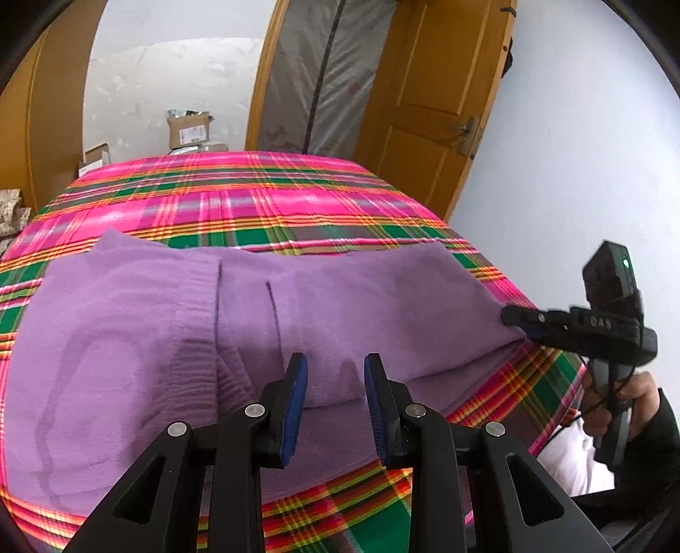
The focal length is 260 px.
**Question:** Is the wooden door at (429, 106) in front of the spot at pixel (276, 303), as seen from the camera? Reply YES or NO.
**Answer:** NO.

**Question:** Is the spot at pixel (484, 245) in front of the purple sweater at (170, 332), as seen from the camera? Reply YES or NO.
**Answer:** NO.

**Question:** Is the spot at pixel (559, 280) in front of the spot at pixel (253, 125), as seen from the camera? Reply YES or NO.
**Answer:** YES.

**Question:** Is the spot at pixel (396, 215) in front of the spot at pixel (233, 310), as seen from the camera? Reply YES or NO.
**Answer:** NO.

**Question:** distance from camera to the spot at pixel (417, 223)? Tell me briefly.
**Answer:** Roughly 41.2 centimeters.

**Question:** Calculate the distance from the purple sweater at (170, 332) to the wooden door at (429, 106). Answer in a sentence.
**Answer:** They're about 142.1 centimeters apart.

**Question:** dist the spot at pixel (276, 303) to the spot at pixel (233, 310)? Tell me briefly.
**Answer:** About 3.0 centimeters.

